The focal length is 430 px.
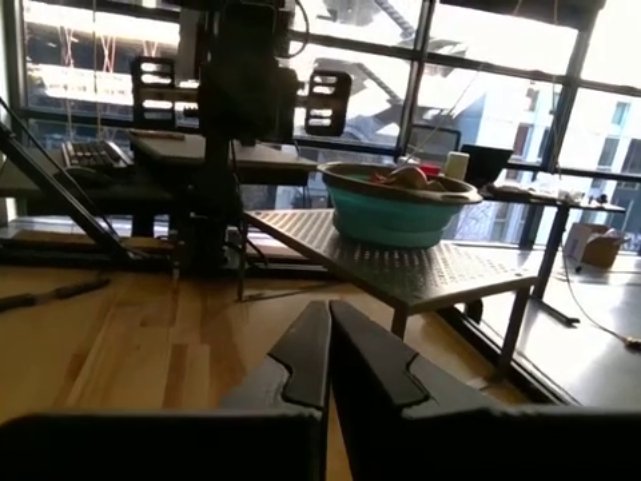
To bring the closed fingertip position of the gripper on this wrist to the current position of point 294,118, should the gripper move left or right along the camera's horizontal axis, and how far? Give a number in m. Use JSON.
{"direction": "left", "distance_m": 0.026}

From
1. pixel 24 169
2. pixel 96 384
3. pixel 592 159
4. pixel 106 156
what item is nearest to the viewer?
pixel 96 384

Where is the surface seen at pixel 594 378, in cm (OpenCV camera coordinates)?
(139.3, 70.5, 227.9)

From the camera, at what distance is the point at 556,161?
3959 millimetres

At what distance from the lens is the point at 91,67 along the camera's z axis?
3.07 meters

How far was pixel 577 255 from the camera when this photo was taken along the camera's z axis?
4089 millimetres

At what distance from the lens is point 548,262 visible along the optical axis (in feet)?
10.47

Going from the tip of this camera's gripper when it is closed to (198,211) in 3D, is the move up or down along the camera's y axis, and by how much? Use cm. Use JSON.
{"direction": "up", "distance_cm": 6.5}

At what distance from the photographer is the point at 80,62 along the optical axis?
3.04 m

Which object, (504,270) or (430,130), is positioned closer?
(504,270)

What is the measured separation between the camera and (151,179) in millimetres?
1054

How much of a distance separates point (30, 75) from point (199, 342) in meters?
3.44

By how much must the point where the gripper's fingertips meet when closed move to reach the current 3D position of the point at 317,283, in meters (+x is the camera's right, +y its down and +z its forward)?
(-0.011, 0.058, 0.659)

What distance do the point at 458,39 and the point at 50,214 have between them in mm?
3533

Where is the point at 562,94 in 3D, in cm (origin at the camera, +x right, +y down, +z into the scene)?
(209.4, -126.9, 386.7)

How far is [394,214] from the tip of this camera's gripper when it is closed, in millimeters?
391

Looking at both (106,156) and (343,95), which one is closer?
(343,95)

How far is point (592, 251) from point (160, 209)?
4178mm

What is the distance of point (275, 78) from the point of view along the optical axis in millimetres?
343

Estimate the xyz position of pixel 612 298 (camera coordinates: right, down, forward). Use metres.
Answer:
(2.317, 0.463, 3.575)

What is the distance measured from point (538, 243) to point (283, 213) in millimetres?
3952

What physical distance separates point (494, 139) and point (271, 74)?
3836 millimetres

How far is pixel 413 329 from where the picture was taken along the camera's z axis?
648 millimetres

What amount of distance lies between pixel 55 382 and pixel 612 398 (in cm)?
244.6

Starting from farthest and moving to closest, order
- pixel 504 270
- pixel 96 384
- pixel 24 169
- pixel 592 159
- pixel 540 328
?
pixel 592 159 → pixel 540 328 → pixel 24 169 → pixel 504 270 → pixel 96 384

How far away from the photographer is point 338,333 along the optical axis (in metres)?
0.09

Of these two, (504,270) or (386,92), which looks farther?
(386,92)
